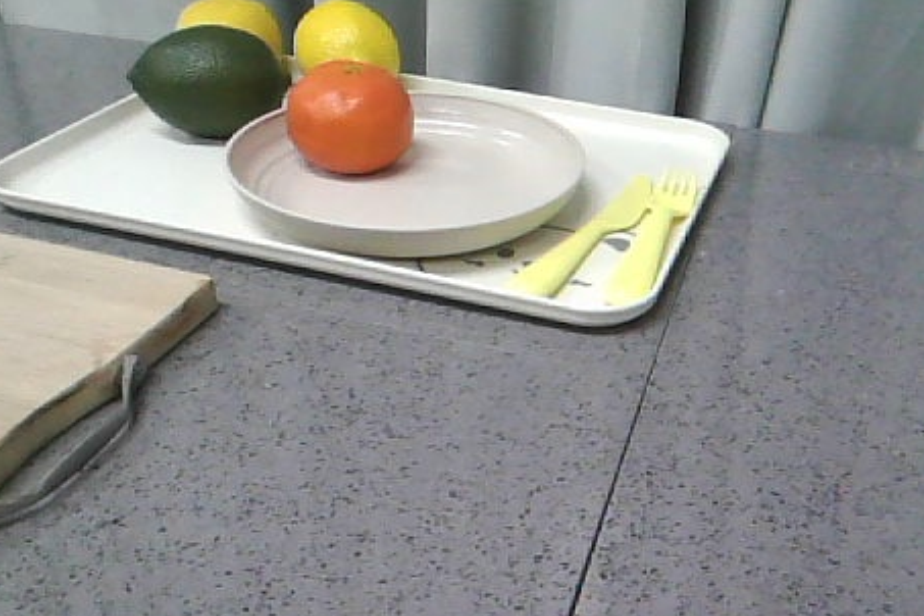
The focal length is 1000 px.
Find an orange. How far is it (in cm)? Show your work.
Pixel: (347, 107)
Edges: (286, 117), (413, 117)
Size in pixels = 413 − 286 = 127 px
Physical size ≈ 7.0 cm
Distance from the camera = focal length × physical size / size in pixels = 1000 × 7.0 / 127 = 55.1 cm
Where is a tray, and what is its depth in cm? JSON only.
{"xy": [121, 172], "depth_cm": 58.8}
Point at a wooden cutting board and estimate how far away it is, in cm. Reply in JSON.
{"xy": [21, 325], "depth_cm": 42.9}
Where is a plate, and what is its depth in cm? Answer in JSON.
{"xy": [488, 172], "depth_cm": 60.6}
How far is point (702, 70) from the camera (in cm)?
70.9
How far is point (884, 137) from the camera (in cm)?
70.9
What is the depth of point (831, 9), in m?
0.651
